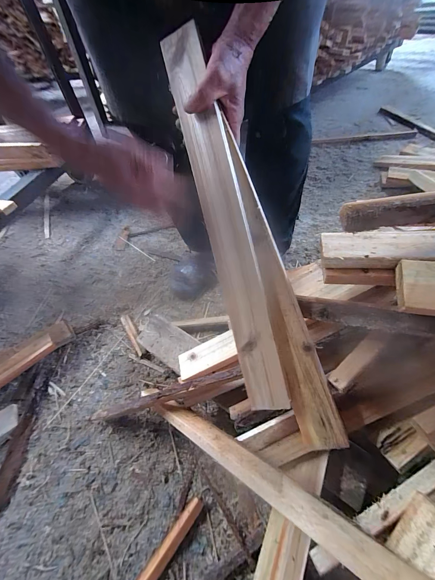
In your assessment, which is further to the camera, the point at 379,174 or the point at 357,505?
the point at 379,174

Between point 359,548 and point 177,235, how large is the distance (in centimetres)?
77.2

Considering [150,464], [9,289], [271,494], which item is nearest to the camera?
[271,494]

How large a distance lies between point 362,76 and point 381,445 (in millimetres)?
1832

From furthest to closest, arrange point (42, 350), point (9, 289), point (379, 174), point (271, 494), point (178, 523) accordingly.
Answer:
point (379, 174) → point (9, 289) → point (42, 350) → point (178, 523) → point (271, 494)

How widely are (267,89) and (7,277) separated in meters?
0.866

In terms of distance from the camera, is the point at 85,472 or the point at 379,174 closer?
the point at 85,472

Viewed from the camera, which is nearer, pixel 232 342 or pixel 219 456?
pixel 219 456

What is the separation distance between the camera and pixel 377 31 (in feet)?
3.567

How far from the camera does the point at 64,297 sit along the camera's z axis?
0.719 m

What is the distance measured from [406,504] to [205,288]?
0.523 m

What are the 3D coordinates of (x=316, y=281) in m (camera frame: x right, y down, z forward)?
(0.170, -0.015, 0.452)

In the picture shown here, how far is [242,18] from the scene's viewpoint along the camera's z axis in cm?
30.3

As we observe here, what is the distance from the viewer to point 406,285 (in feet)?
0.837

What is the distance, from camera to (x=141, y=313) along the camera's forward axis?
0.653 m

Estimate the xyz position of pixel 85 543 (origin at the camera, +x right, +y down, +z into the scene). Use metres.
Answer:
(-0.196, 0.376, 0.392)

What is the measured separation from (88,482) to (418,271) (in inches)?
22.25

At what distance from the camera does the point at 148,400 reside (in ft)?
1.426

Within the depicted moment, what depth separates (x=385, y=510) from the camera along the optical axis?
0.248 metres

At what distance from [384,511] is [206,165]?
16.26 inches

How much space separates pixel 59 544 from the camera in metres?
0.394

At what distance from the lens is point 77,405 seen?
0.524 meters

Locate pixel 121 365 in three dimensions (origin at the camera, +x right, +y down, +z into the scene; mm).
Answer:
(-209, 164, 573)
